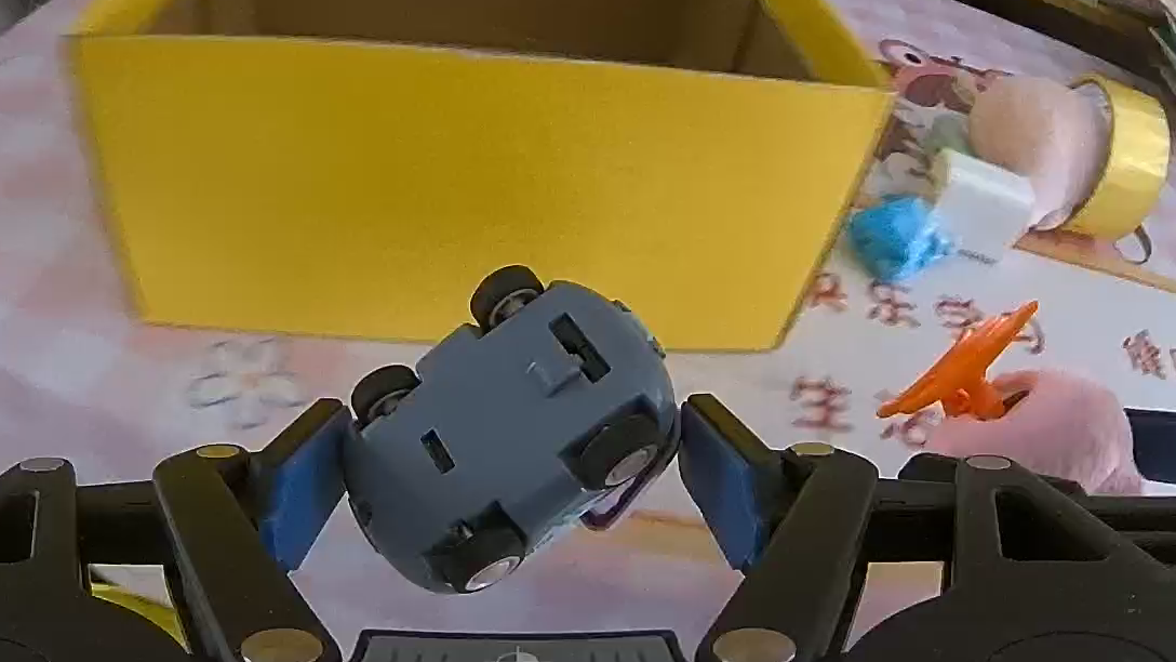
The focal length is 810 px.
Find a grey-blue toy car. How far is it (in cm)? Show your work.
Location: (533, 425)
Endpoints: (373, 544), (641, 324)
Apparent size = sqrt((641 - 373)^2 + (544 - 324)^2) = 347 px
True size ≈ 5.9 cm
Distance from the camera = focal length * true size / apparent size = 810 * 5.9 / 347 = 13.8 cm
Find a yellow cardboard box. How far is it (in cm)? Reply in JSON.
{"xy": [371, 74], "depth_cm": 21.5}
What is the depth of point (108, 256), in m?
0.292
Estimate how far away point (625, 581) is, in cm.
22.4
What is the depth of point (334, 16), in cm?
42.6
